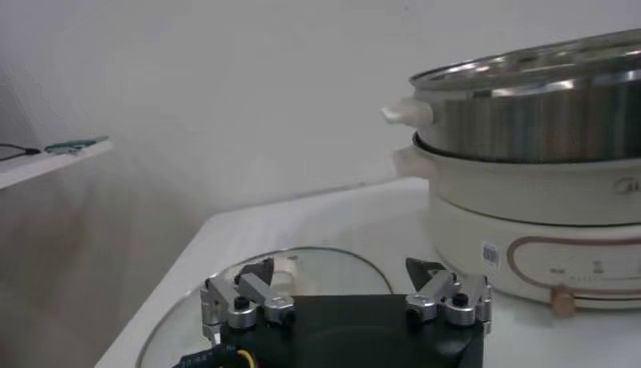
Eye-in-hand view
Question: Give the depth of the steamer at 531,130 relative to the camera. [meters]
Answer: I'd say 0.251m.

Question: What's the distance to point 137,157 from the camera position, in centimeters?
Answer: I'd estimate 69.0cm.

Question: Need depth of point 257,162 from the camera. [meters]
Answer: Depth: 0.694m.

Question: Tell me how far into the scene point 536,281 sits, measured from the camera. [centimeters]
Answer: Maybe 29.5cm.

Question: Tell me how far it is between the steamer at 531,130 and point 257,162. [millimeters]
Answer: About 534mm, straight-line.

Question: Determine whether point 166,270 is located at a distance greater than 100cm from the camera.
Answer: no

